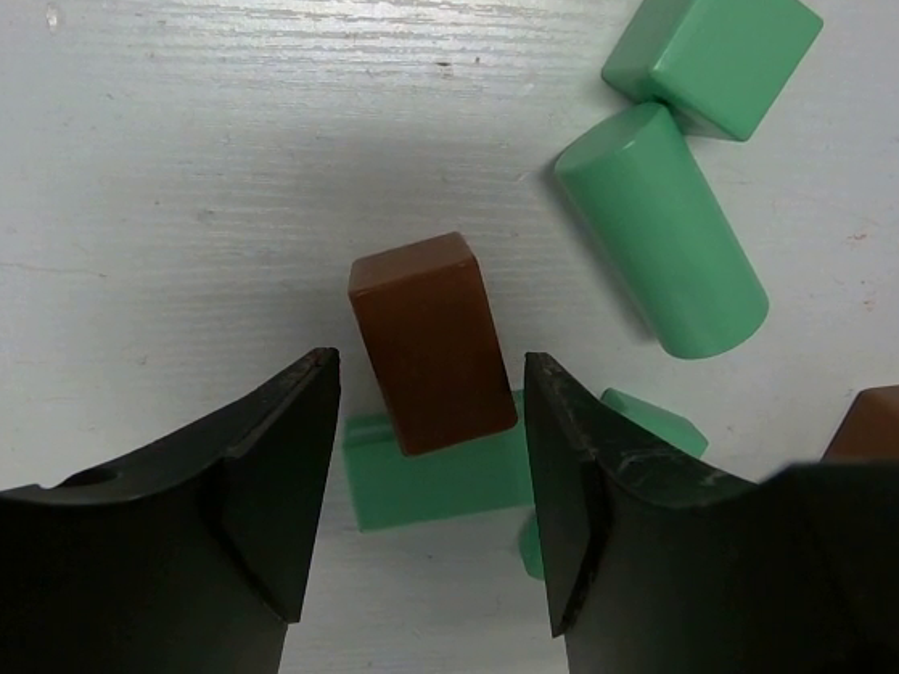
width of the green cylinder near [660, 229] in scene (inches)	1.1
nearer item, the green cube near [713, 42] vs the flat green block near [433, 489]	green cube
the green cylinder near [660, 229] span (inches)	2.5
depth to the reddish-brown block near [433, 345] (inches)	5.6
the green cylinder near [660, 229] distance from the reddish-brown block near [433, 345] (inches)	2.3
